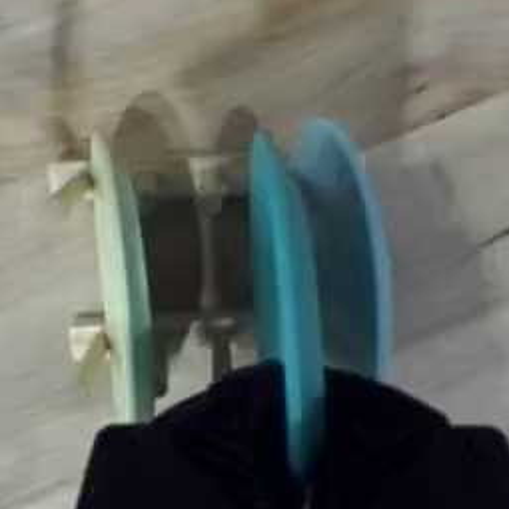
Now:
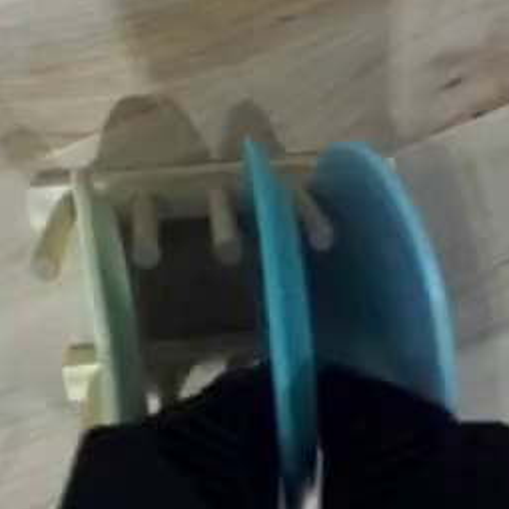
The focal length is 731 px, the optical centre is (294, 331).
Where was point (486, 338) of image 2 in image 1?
[465, 320]
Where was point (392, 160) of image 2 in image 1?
[363, 157]
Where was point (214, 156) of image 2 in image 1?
[215, 156]
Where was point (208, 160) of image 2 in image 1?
[210, 160]
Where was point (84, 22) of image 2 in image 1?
[105, 46]
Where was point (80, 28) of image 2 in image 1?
[102, 51]
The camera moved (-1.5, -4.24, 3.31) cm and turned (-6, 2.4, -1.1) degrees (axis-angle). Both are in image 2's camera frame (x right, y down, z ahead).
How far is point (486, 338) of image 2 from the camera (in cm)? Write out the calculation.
Same point in image 1: (465, 320)
Lens distortion: small
Without the rotation = (465, 320) rotated by (6, -2.4, 1.1) degrees = (435, 246)
Parallax in y = 246 - 338 = -92 px
Pixels from centre = 246 - 331 = -85 px
Depth = (focal length × move down - pixels from centre × move ahead) / parallax = (731 × (-4.24) - (-85) × 3.31) / (-92) = (-3099.44 - (-281.35)) / (-92) = -2818.09 / (-92) = 30.6 cm
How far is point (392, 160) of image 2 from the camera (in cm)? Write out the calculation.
Same point in image 1: (363, 157)
Lens distortion: small
Without the rotation = (363, 157) rotated by (6, -2.4, 1.1) degrees = (338, 76)
Parallax in y = 76 - 160 = -84 px
Pixels from centre = 76 - 331 = -255 px
Depth = (focal length × move down - pixels from centre × move ahead) / parallax = (731 × (-4.24) - (-255) × 3.31) / (-84) = (-3099.44 - (-844.05)) / (-84) = -2255.39 / (-84) = 26.8 cm
